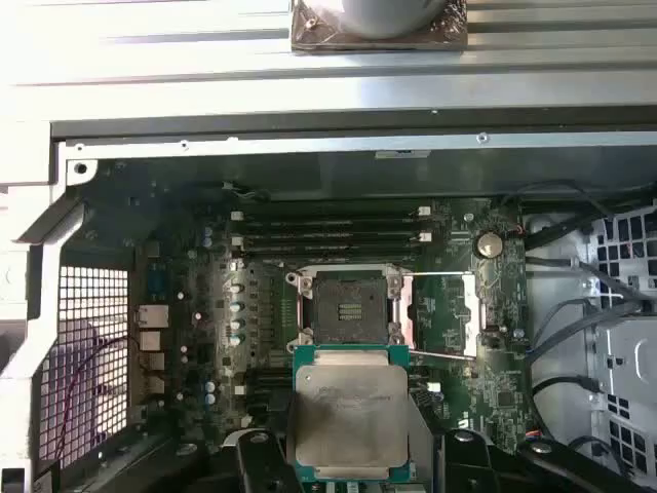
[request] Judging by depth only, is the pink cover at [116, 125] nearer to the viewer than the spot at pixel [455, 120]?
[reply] The camera can't see the pink cover from here.
[request] what is distance between the spot at pixel [43, 166] and the spot at pixel [647, 408]
Report lengths in m.
[reply] ~0.401 m.
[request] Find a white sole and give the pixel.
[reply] I don't see a white sole.
[request] Find a thin silver lever. Give the pixel, then the depth in m.
[reply] [442, 355], 0.324 m
